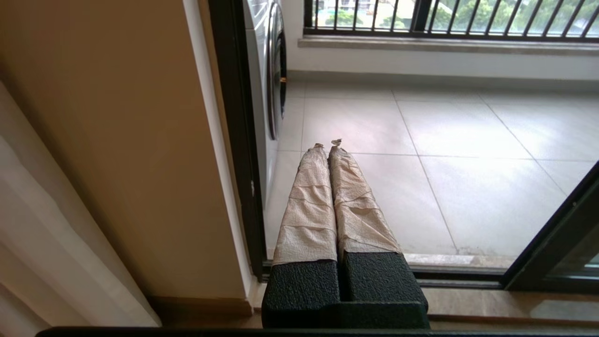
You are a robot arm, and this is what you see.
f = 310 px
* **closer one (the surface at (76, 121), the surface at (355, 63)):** the surface at (76, 121)
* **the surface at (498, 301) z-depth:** 0.97 meters
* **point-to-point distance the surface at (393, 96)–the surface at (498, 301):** 1.40 meters
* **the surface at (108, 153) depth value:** 0.55 meters
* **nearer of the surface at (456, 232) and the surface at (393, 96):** the surface at (456, 232)
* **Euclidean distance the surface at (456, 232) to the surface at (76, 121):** 1.28 meters
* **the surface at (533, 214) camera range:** 1.30 meters
